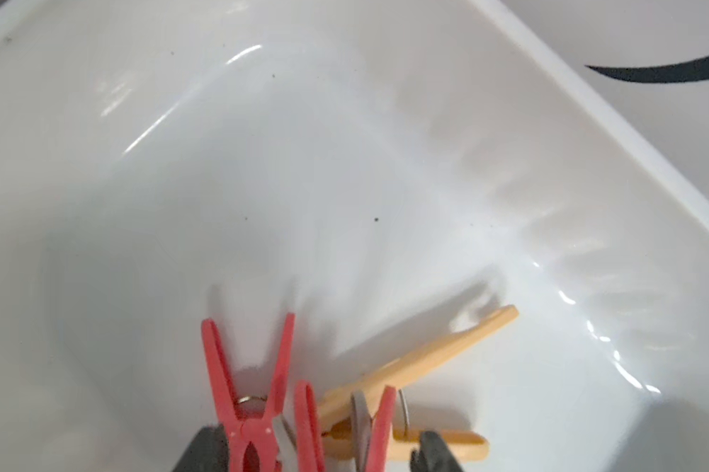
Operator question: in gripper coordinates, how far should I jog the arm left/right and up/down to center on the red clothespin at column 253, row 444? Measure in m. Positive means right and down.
(-0.025, 0.039)
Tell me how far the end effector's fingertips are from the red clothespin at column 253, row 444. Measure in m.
0.055
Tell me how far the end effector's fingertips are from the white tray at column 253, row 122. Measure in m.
0.103
